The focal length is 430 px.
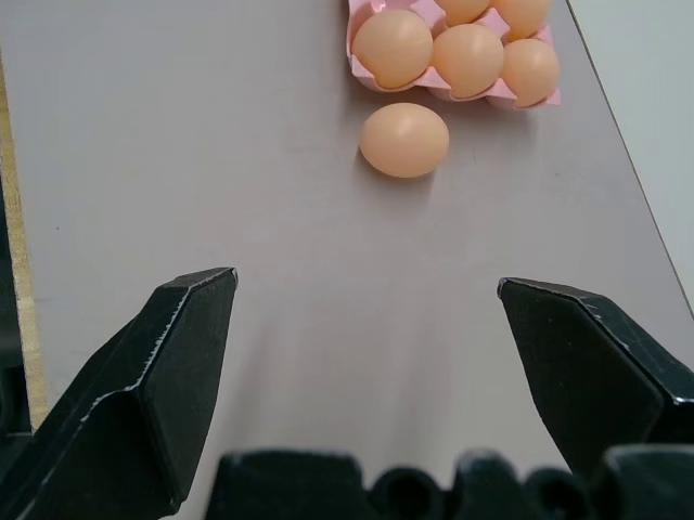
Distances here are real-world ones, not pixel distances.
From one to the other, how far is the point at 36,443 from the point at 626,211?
32.9cm

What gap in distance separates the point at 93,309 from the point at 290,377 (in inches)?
3.47

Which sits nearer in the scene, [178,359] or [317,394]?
[178,359]

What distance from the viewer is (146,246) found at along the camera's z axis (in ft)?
0.62

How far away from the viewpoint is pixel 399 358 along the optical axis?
7.97 inches

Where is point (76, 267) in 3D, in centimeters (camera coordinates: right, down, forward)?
(-11.4, 0.4, 18.1)

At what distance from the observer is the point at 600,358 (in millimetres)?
67

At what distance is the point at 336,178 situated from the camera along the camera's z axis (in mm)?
224

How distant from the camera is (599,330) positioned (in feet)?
0.22

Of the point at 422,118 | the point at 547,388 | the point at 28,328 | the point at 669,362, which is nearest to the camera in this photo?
the point at 669,362

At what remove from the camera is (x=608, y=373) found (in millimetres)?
66

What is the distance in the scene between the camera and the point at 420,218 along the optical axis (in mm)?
229

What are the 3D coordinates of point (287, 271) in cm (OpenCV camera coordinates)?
(-2.6, 0.6, 20.3)

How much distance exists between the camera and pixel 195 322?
7.5cm

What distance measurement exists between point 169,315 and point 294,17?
232 millimetres

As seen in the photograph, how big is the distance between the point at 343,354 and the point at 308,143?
0.361 ft

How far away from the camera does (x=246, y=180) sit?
0.689 feet

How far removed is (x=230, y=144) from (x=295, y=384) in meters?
0.12

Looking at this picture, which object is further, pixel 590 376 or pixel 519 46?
pixel 519 46

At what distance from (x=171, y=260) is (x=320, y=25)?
163 mm

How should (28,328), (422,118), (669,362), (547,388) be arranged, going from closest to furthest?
1. (669,362)
2. (547,388)
3. (28,328)
4. (422,118)

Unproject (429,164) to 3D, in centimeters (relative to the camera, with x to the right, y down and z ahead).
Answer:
(4.5, -4.8, 22.0)
